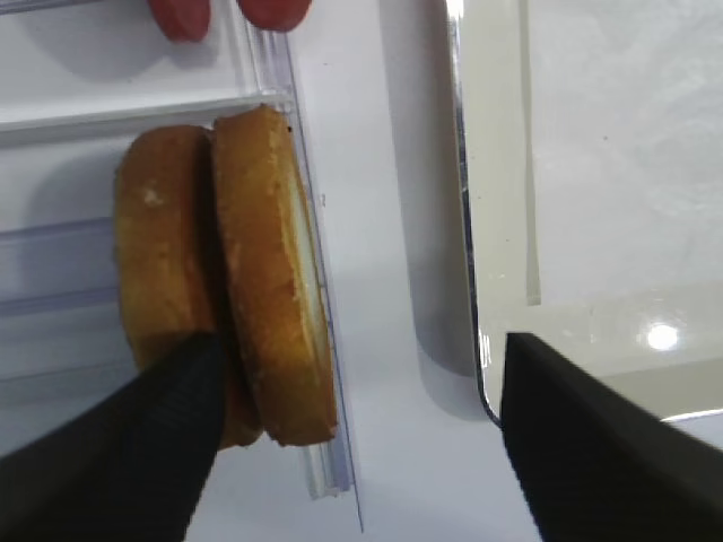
If I'm looking through this camera, how far away is the point at (50, 478) in centimetres? Format: JSON
Answer:
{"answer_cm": 6.5}
Any idea how far the point at (594, 288) is from the point at (584, 210) in centimetres? Format: JSON
Answer:
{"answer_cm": 3.6}
So is the point at (584, 210) further from the camera than 36 centimetres, would you say? Format: JSON
Answer:
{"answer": false}
Nearer to camera: the point at (653, 81), or the point at (264, 273)? Format: JSON
Answer:
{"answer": "point at (264, 273)"}
How far is the point at (315, 221) to the point at (264, 273) in centimetres? Format: JSON
Answer:
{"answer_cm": 10.4}
Distance of the point at (653, 81) relative to the point at (50, 478) in centimetres? Format: JSON
Answer:
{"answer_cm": 23.1}
Depth reading at the point at (555, 137) in centimetres? Format: JSON
Answer:
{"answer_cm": 22.0}
